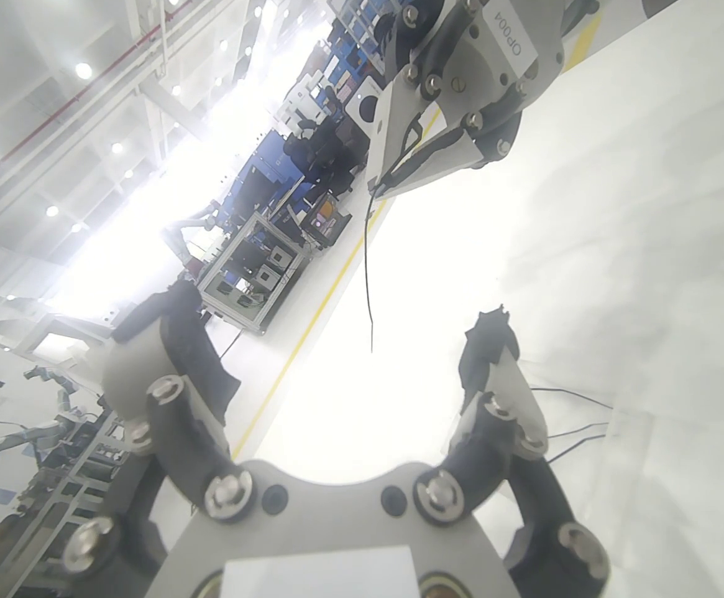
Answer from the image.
**Can you estimate how far the point at column 554, row 105 is from the point at column 40, row 257, in inches? Return JSON.**
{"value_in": 293.0}

**Say which is nearer to the lens: the point at column 282, row 465 or the point at column 40, row 257. Return JSON.**
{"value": "point at column 282, row 465"}

**the point at column 23, row 229 vs the point at column 194, row 58, which is further away
Return JSON.**
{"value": "point at column 194, row 58"}

**Can you measure the point at column 613, row 46 to the point at column 282, row 465, in inches? Return JSON.**
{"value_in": 32.5}

**What's the depth of the point at column 613, row 46 in this frame, in inches? Return JSON.**
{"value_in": 18.4}

**depth of the point at column 554, row 105
(Unit: inches) Return JSON.**
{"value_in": 19.3}

**What's the distance from my viewpoint to the point at column 473, row 308, in inches? Return JSON.**
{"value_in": 13.8}

**How far is the point at column 473, row 308 from the point at column 194, row 58, in inches? Return JSON.**
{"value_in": 289.3}

